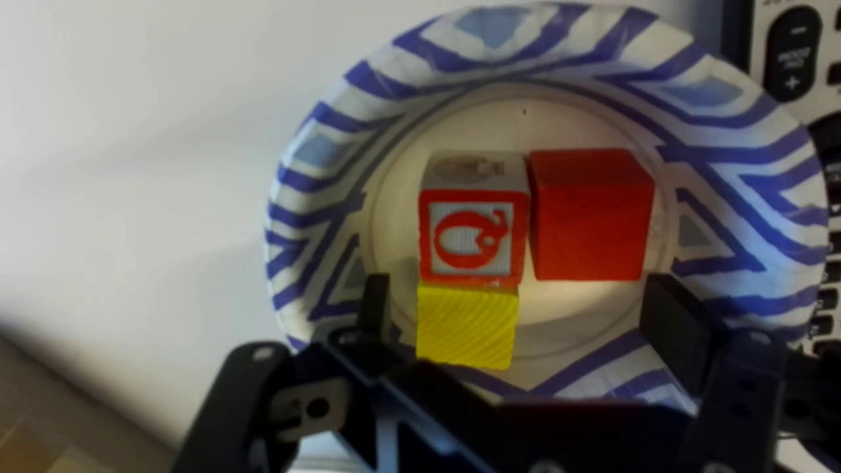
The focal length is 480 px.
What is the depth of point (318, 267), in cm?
14.6
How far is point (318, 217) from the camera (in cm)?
13.6
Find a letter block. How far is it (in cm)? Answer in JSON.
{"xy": [473, 223], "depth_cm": 13.2}
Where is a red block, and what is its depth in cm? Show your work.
Position in the image: (589, 217)
Edge pixels: (590, 149), (590, 280)
Apparent size = 280 - 149 = 131 px
Actual size ≈ 3.9 cm
Distance = focal length * actual size / apparent size = 480 * 3.9 / 131 = 14.3 cm
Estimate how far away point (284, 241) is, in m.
0.133
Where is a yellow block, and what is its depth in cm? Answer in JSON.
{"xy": [468, 326], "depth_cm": 14.6}
